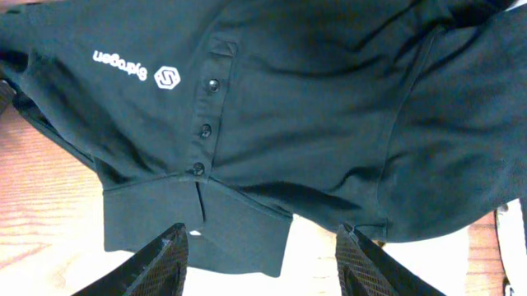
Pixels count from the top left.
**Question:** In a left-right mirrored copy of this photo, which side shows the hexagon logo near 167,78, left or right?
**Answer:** right

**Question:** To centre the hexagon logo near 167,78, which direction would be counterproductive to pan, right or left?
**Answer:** right

